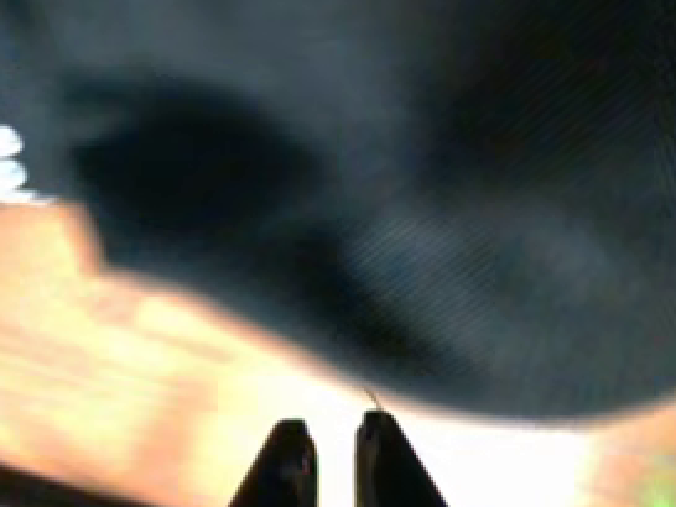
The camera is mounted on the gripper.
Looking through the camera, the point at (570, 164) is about 4.5 in away.
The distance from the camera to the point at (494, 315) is 5.4 in.
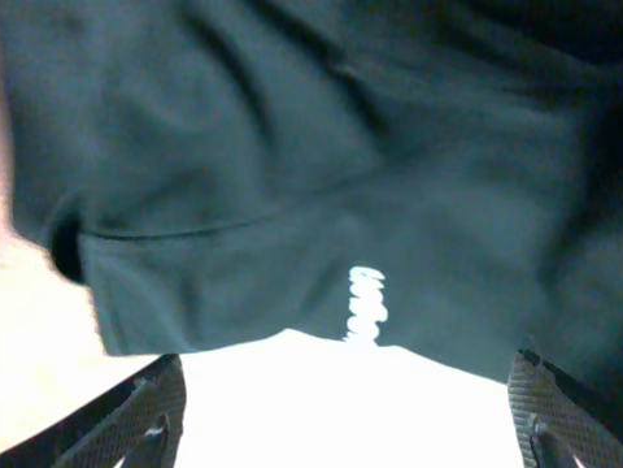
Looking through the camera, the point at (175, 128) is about 7.2 in away.
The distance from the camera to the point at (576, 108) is 5.6 in.
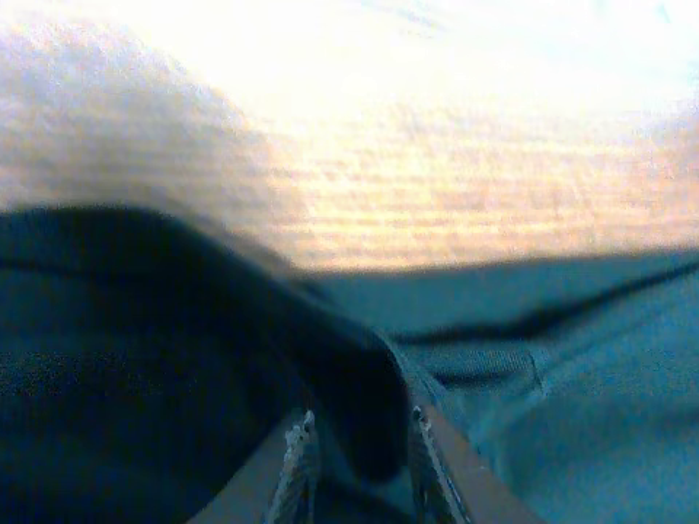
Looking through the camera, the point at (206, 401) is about 5.2 in away.
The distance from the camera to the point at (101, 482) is 4.5 in.
